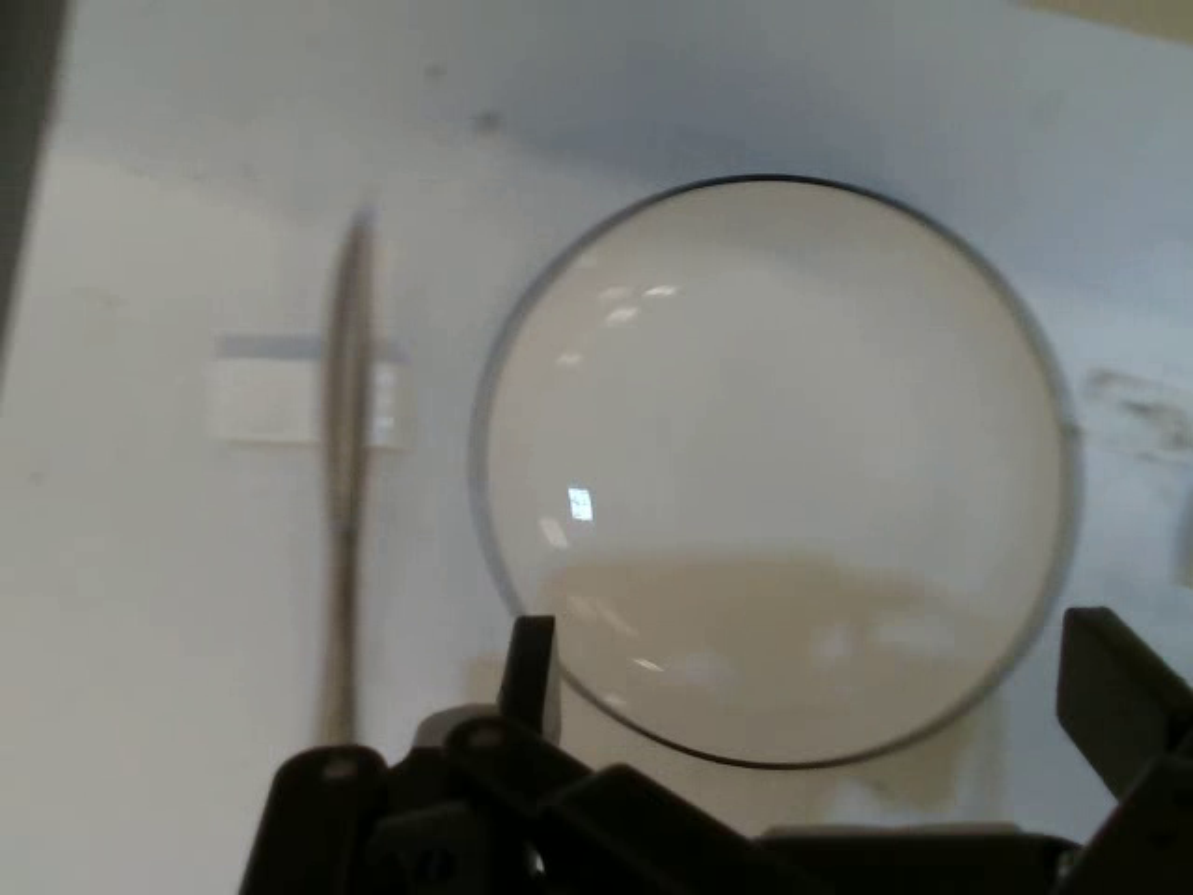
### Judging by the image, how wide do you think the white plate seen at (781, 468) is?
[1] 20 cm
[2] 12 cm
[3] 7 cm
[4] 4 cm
1

